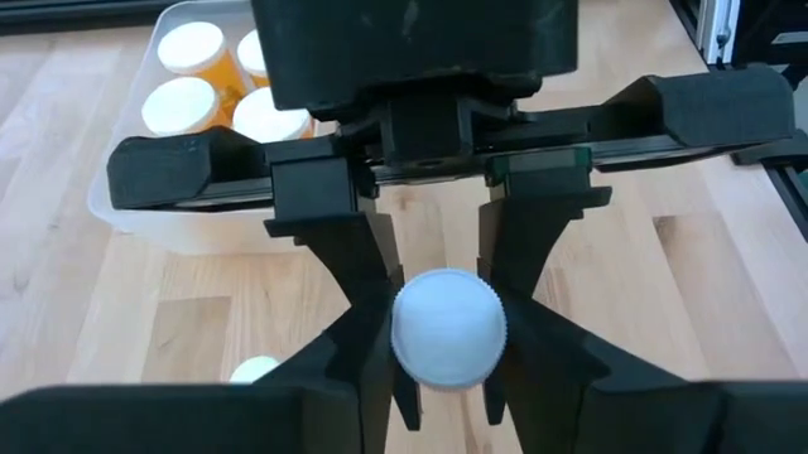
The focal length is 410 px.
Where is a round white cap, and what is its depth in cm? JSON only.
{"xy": [450, 327], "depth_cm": 8.1}
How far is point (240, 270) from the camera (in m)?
0.263
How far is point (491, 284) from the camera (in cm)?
10.9
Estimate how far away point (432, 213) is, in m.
0.273
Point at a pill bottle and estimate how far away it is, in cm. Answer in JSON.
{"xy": [181, 111], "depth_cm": 23.5}
